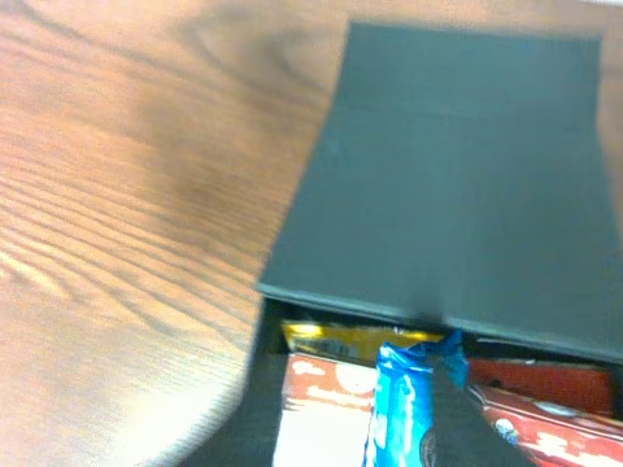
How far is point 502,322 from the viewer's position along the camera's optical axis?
0.207 meters

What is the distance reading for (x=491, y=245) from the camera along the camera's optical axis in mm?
237

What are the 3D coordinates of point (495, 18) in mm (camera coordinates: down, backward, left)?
(-174, -325, -149)

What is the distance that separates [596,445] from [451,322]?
0.080m

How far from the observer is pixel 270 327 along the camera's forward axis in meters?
0.246

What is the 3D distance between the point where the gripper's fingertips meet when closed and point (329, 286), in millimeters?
135

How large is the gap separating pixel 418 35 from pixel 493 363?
260mm

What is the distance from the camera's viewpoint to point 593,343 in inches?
7.66

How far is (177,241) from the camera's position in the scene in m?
0.342

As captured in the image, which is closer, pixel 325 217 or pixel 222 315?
pixel 325 217

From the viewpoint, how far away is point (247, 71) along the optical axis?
0.363m

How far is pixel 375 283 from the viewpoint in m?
0.228

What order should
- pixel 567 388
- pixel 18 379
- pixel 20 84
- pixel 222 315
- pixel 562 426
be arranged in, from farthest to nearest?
1. pixel 20 84
2. pixel 18 379
3. pixel 222 315
4. pixel 567 388
5. pixel 562 426

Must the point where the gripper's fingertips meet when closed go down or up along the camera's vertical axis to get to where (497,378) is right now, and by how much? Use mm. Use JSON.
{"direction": "down", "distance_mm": 44}

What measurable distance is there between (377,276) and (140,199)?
22.2 centimetres

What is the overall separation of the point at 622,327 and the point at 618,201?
12.1 centimetres

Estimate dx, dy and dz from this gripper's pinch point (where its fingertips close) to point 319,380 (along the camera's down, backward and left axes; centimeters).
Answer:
(4.5, -13.4, 0.3)

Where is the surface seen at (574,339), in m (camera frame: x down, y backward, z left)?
(0.053, -0.197, -0.131)

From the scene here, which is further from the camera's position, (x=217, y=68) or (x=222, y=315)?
(x=217, y=68)

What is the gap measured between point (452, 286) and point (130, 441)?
0.258 metres

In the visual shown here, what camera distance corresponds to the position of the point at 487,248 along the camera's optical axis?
236 mm

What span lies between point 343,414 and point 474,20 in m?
0.312

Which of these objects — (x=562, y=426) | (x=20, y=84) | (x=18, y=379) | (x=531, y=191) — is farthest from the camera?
(x=20, y=84)

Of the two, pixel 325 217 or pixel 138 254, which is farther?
pixel 138 254

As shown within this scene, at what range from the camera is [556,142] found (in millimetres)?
286

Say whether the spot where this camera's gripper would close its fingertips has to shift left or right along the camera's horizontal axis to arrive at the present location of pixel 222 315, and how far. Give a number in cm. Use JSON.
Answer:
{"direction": "left", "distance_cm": 7.4}

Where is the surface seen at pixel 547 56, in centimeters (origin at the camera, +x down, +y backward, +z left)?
(-13.8, -30.9, -18.3)
